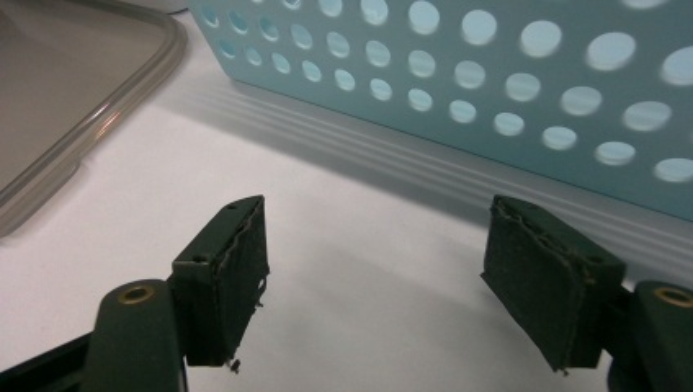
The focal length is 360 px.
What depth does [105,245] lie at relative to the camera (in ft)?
0.443

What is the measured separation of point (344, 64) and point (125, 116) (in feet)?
0.387

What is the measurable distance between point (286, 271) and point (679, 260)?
4.73 inches

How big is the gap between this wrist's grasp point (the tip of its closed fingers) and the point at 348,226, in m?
0.016

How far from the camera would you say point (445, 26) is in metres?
0.095

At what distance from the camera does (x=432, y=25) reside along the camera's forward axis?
9.7 cm

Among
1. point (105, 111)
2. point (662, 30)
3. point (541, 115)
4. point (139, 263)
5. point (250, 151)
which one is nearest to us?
point (662, 30)

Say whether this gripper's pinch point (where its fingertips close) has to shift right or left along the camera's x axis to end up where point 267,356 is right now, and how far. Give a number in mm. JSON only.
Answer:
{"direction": "left", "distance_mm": 32}

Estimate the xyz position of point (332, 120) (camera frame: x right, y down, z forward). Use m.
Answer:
(-0.005, -0.033, 0.154)

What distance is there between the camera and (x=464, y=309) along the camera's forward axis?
0.348ft

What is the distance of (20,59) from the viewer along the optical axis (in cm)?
21.1

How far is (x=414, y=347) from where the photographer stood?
0.102 m

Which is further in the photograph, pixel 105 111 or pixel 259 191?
pixel 105 111

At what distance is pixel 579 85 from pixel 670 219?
2.34 inches

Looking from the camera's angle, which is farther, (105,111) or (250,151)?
(105,111)

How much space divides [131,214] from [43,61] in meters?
0.142

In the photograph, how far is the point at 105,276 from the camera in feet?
0.419

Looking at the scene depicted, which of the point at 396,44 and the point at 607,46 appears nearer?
the point at 607,46

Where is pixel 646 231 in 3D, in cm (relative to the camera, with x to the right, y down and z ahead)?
(9.5, 1.1, 11.1)

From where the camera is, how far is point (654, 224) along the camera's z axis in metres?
0.111

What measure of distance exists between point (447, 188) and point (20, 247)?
0.550 feet

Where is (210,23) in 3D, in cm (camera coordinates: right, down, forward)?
(-5.6, -7.1, 14.6)

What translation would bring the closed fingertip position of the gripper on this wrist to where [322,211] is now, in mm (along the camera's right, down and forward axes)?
(-17, -1, 18)

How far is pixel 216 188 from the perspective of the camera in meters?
0.143

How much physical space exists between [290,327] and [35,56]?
0.232 meters

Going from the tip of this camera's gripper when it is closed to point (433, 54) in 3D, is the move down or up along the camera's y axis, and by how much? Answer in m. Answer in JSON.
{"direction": "up", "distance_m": 0.048}

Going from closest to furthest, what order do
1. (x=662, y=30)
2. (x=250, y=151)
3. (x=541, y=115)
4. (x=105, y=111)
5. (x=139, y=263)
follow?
(x=662, y=30)
(x=541, y=115)
(x=139, y=263)
(x=250, y=151)
(x=105, y=111)
